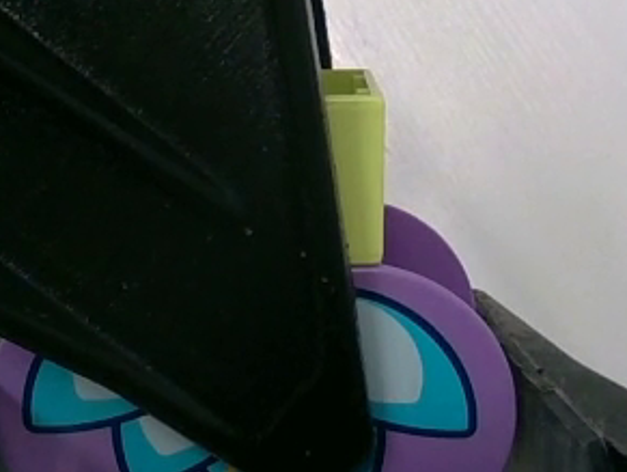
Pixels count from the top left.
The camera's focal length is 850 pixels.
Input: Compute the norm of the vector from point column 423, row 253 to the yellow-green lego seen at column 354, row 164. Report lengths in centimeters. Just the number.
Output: 3.0
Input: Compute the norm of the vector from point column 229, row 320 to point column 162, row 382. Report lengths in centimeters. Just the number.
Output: 1.0
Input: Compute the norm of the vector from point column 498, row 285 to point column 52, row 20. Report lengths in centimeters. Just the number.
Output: 33.7
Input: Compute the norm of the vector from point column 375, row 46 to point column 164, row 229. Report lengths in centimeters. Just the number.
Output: 34.1
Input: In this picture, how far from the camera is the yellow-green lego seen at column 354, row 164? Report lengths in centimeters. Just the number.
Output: 9.8
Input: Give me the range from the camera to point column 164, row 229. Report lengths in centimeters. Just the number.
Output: 8.5
